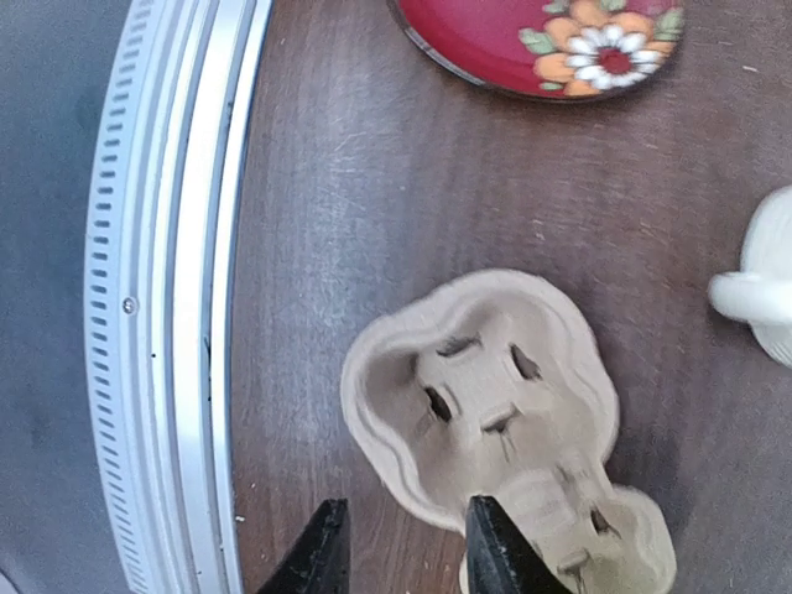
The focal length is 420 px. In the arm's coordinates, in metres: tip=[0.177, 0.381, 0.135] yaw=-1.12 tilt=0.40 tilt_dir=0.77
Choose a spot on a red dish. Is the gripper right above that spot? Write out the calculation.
Red dish: at (540, 48)
Where the gripper would land: (438, 395)
Gap right in the picture ≈ 0.057 m
Gap up in the picture ≈ 0.172 m
Picture right, in the arm's axes = (cos(yaw), sin(yaw)) = (cos(-1.12), sin(-1.12)) = (0.436, -0.900)
Picture up, in the arm's axes = (-sin(yaw), cos(yaw)) = (0.900, 0.436)
Move = gap right × picture right + gap up × picture up = 0.057 × (0.436, -0.900) + 0.172 × (0.900, 0.436) = (0.180, 0.024) m
Goal = tip + move = (0.177, 0.381) + (0.180, 0.024) = (0.357, 0.405) m
Distance to move = √(0.180² + 0.024²) = 0.182 m
Lined up (within 0.02 m)? 0.182 ≥ 0.02, so no
